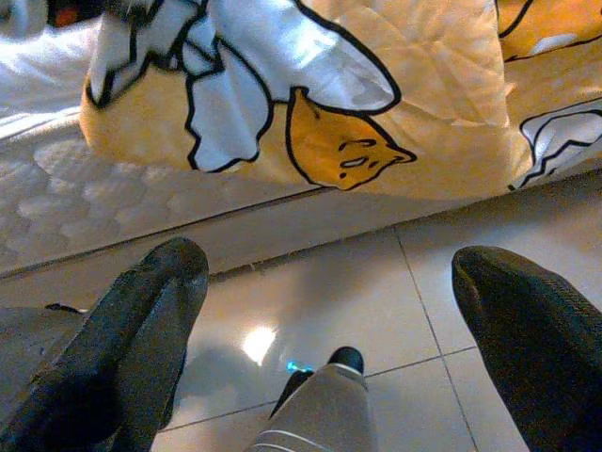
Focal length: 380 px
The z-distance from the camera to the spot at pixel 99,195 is 43 cm.
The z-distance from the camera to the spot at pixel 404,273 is 71 cm.
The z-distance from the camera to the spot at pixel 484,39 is 27 cm.
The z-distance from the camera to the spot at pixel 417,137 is 36 cm.
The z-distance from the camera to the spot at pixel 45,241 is 50 cm.
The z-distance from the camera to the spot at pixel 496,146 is 36 cm.
